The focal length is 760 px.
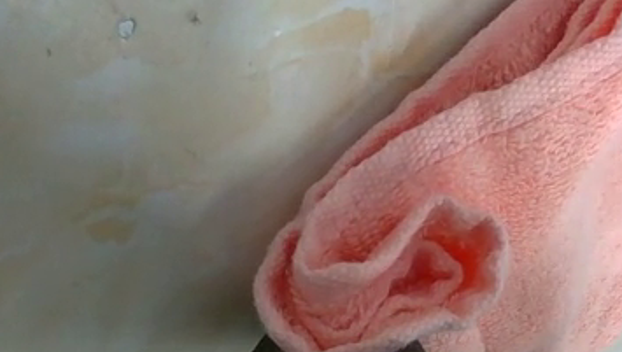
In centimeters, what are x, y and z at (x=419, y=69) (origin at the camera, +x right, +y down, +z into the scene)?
(1.9, -1.9, 13.5)

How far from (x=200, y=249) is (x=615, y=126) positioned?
0.09 metres

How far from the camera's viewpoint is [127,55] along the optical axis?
0.10 metres

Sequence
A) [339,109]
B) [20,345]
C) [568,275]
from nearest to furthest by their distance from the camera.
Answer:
[20,345]
[339,109]
[568,275]

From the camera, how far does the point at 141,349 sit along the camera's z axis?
0.12 meters

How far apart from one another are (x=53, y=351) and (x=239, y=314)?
0.04 m

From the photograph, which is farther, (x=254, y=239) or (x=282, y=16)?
(x=254, y=239)

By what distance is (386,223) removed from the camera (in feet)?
0.42

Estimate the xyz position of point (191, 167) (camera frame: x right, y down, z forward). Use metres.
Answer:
(-0.017, -0.001, 0.111)

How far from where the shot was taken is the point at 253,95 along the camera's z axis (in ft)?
0.37

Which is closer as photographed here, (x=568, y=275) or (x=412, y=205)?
(x=412, y=205)

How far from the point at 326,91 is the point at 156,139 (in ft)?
0.10

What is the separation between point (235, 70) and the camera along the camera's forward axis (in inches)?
4.24

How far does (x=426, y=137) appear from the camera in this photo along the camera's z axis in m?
0.13

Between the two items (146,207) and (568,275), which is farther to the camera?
(568,275)

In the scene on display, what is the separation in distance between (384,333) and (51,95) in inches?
2.44

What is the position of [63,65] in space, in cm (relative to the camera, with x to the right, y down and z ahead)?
(-2.9, -1.3, 9.0)

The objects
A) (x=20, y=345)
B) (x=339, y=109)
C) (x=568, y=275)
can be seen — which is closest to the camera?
(x=20, y=345)

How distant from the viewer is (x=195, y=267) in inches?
4.81

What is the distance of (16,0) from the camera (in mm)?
83

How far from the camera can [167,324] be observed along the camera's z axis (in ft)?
0.41

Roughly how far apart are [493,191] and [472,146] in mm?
13
